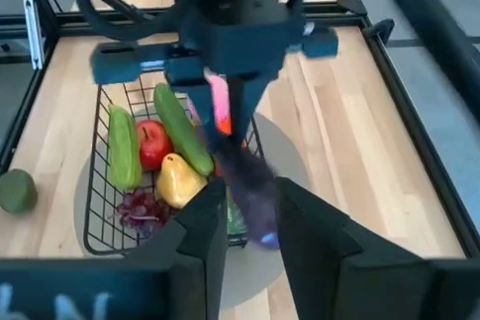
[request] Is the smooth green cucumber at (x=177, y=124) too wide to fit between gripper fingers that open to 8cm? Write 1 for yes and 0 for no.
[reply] 0
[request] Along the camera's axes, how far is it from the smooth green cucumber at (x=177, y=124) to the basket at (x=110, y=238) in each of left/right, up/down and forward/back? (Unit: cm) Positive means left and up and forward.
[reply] [10.2, -17.3, -0.3]
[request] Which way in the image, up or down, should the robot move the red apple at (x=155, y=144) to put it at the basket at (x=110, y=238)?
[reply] down
